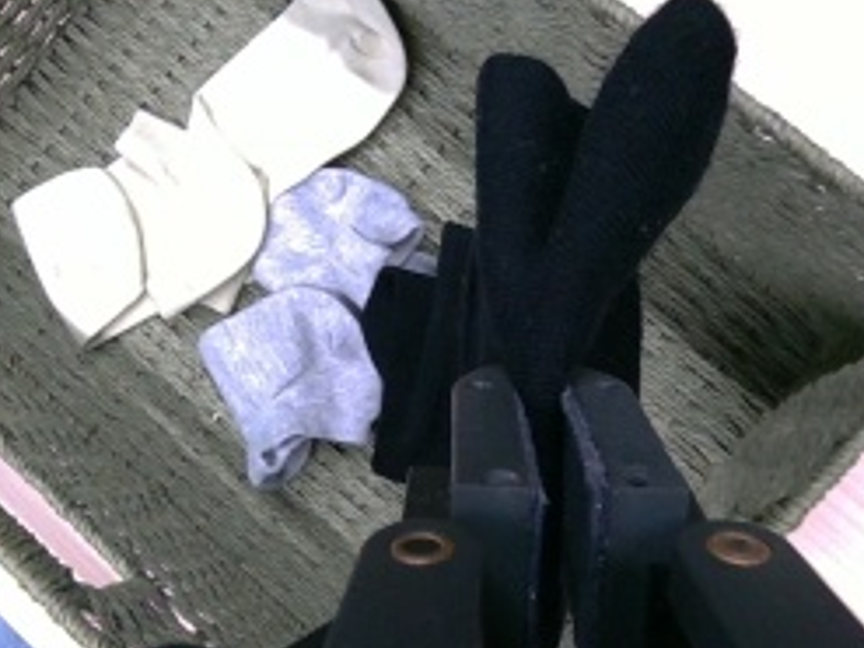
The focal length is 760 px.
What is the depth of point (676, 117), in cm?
10.2
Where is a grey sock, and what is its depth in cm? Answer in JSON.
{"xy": [285, 355], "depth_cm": 32.4}
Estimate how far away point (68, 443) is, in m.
0.338
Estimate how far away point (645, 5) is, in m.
0.337
